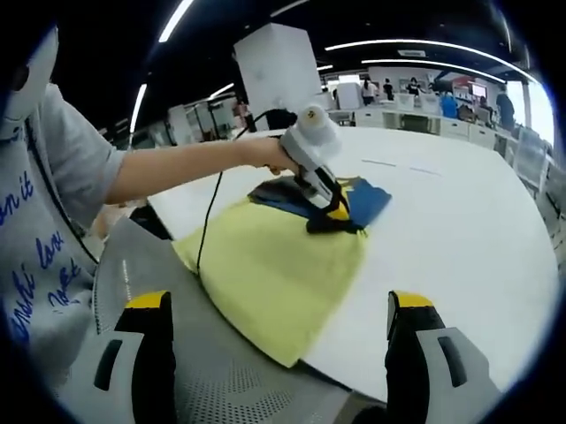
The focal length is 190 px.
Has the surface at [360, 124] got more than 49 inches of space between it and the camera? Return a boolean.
True

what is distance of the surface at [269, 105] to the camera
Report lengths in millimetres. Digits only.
2901

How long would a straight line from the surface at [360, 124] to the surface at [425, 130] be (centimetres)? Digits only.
132.7

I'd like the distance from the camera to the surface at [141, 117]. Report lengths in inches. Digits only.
153.6

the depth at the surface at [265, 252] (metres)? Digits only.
0.323

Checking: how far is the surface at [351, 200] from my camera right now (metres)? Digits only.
0.384

